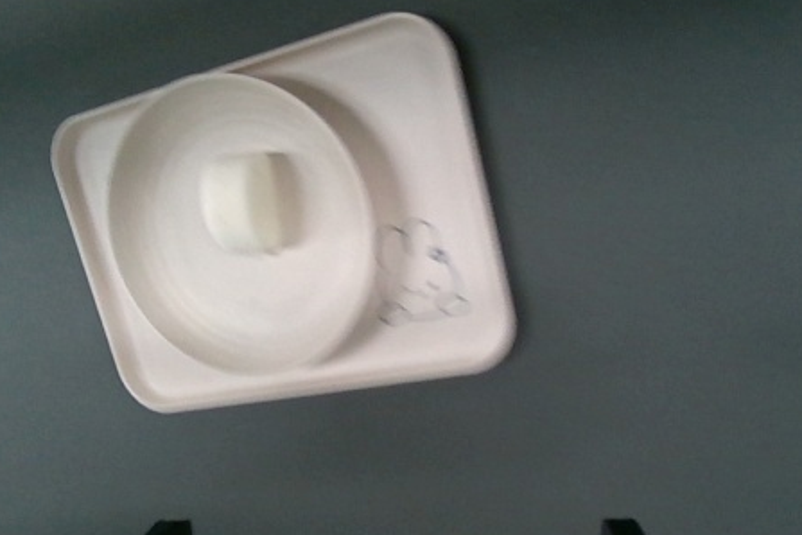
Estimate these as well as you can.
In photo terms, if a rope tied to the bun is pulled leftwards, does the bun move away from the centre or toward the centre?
away from the centre
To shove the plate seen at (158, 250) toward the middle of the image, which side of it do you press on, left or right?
left
